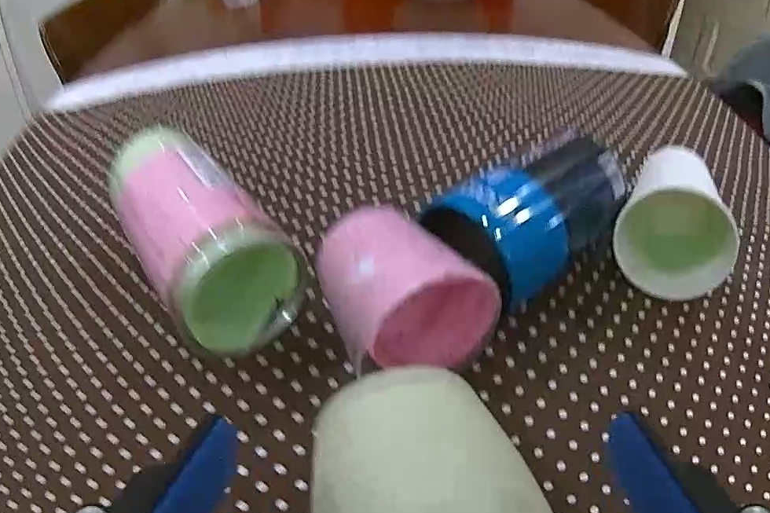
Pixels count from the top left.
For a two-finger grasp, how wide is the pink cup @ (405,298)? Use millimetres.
~61 mm.
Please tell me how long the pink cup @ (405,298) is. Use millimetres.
~87 mm.
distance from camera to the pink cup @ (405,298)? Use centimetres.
~18.1 cm.
